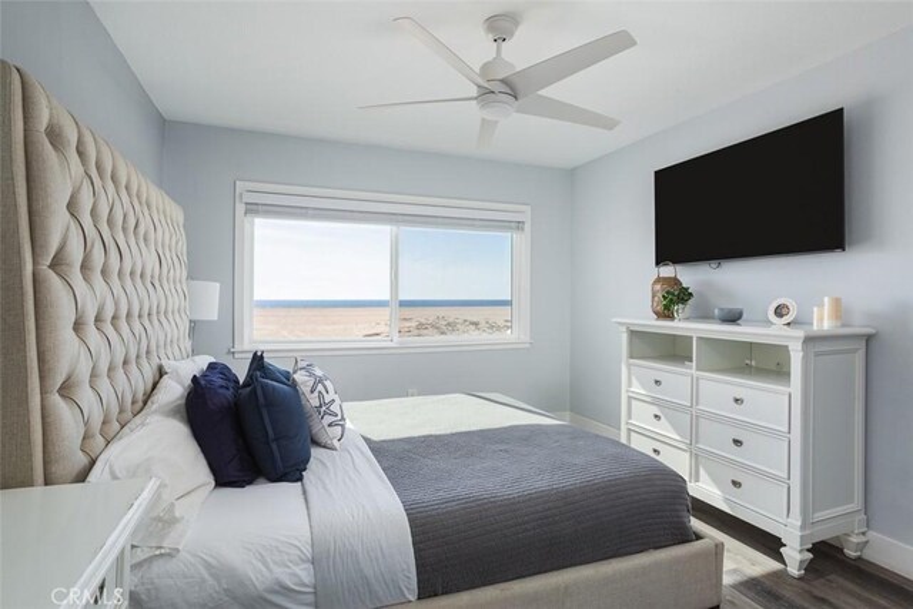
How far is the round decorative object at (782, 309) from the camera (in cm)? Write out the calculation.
Opposite edges: (767, 311), (797, 311)
True size ~ 15.5 cm
Size in pixels = 797 - 767 = 30 px
Focal length ~ 490 px
Depth = focal length * true size / size in pixels = 490 * 15.5 / 30 = 253.2 cm
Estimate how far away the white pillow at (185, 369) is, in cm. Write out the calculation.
Opposite edges: (161, 369), (215, 360)
True size ~ 24.1 cm
Size in pixels = sqrt((215 - 161)**2 + (369 - 360)**2) = 55 px
Depth = focal length * true size / size in pixels = 490 * 24.1 / 55 = 214.7 cm
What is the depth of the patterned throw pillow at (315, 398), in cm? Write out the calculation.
Opposite edges: (308, 362), (335, 449)
True size ~ 39.8 cm
Size in pixels = sqrt((335 - 308)**2 + (449 - 362)**2) = 91 px
Depth = focal length * true size / size in pixels = 490 * 39.8 / 91 = 214.3 cm
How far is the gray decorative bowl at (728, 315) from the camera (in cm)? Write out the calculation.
Opposite edges: (714, 314), (743, 315)
True size ~ 16.7 cm
Size in pixels = sqrt((743 - 714)**2 + (315 - 314)**2) = 29 px
Depth = focal length * true size / size in pixels = 490 * 16.7 / 29 = 282.2 cm
